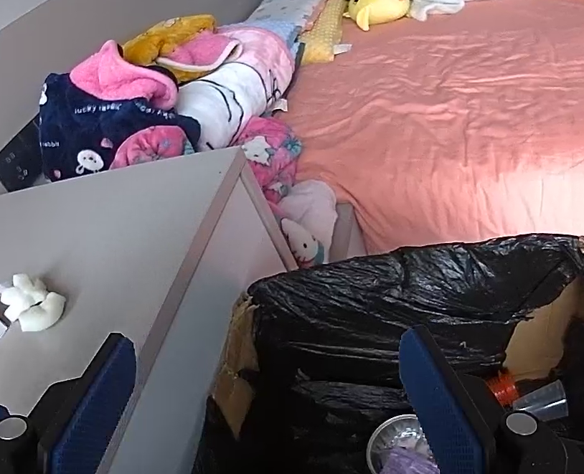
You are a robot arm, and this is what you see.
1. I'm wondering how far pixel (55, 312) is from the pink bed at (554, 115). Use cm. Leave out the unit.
86.3
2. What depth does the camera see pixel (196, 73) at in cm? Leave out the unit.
79.5
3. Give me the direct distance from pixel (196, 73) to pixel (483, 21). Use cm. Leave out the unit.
85.7
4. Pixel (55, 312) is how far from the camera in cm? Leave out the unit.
30.5
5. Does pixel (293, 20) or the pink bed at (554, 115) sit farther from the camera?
pixel (293, 20)
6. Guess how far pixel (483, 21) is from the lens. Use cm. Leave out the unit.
108.4
